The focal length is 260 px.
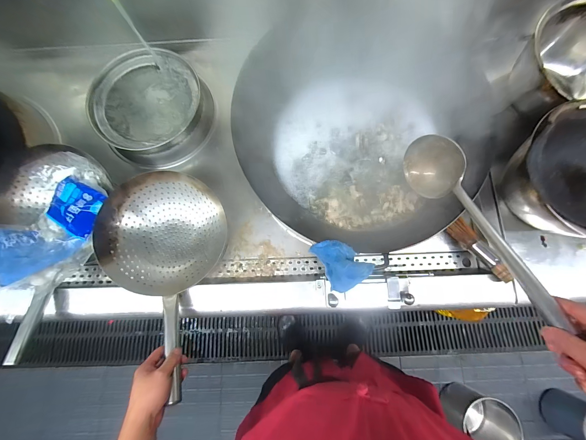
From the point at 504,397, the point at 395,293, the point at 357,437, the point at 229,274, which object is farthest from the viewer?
the point at 504,397

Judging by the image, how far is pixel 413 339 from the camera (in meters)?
1.328

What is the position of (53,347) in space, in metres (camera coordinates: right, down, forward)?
(-1.231, 0.655, 1.319)

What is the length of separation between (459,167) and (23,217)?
3.455ft

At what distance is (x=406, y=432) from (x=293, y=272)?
1.380ft

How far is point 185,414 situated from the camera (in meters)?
1.253

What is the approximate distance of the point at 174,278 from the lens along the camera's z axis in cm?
63.5

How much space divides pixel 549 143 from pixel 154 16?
107.9 cm

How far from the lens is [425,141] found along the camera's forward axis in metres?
0.545

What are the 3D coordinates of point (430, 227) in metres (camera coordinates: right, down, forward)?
(0.272, 0.014, 0.507)

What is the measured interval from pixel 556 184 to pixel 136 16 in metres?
1.130

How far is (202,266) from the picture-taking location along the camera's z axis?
64.2 centimetres

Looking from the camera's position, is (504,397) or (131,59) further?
(504,397)

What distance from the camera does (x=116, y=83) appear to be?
28.81 inches

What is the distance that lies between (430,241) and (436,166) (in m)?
0.446

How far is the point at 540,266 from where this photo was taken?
613 millimetres

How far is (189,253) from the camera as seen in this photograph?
0.682 m

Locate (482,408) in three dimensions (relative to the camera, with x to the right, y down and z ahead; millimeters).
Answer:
(909, 904, 1237)

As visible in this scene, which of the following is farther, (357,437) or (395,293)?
(395,293)

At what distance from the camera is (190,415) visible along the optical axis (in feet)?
4.134

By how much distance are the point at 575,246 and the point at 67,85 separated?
1568 millimetres

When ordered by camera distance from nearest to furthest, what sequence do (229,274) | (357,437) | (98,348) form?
(357,437) → (229,274) → (98,348)

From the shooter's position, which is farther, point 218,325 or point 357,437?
point 218,325
